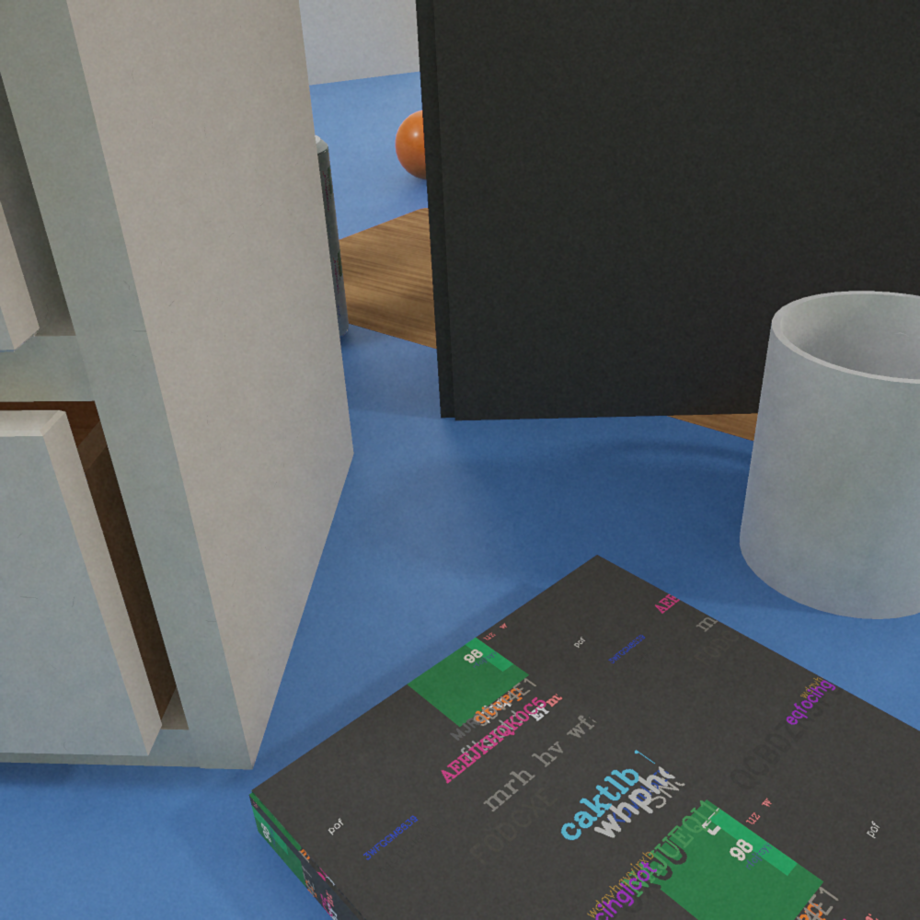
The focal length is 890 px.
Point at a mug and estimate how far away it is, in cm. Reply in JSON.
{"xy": [839, 456], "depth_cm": 30.5}
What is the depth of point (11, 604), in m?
0.238
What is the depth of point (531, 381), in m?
0.462
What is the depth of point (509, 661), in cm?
29.6
